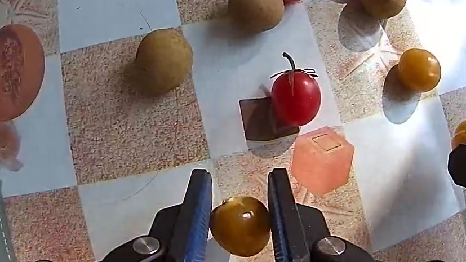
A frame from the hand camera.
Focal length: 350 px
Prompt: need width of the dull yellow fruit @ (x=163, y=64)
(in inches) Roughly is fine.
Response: Something like 1 in.

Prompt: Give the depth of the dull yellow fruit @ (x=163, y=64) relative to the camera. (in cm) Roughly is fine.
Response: The dull yellow fruit @ (x=163, y=64) sits about 14 cm away.

